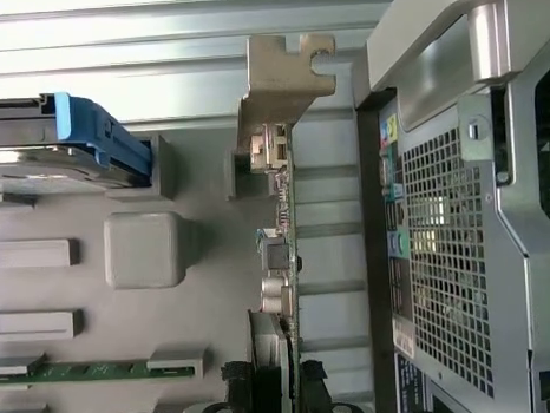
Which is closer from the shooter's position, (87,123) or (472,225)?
(87,123)

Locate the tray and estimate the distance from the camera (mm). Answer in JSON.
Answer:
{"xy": [204, 217], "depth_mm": 314}

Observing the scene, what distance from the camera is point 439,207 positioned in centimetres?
22.4

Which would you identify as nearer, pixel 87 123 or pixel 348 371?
pixel 87 123

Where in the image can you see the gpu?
(280, 266)

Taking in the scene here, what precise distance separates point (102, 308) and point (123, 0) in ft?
0.700

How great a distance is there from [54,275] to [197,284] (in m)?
0.096

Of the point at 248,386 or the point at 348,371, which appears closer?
the point at 248,386

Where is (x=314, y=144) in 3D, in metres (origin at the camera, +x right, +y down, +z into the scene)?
(0.027, -0.042, 0.327)

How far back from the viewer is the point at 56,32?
32.4 centimetres

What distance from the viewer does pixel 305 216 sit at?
1.065ft

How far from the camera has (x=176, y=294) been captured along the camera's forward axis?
0.311 meters

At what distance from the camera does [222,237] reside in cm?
31.5

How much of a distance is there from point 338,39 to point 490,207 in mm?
195

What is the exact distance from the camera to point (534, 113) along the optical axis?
0.572 ft

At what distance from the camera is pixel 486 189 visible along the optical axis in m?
0.179

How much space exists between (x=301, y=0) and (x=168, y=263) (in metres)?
0.236

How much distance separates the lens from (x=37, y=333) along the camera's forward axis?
0.293 meters

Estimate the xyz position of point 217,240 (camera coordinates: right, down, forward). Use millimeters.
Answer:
(-39, 23, 314)
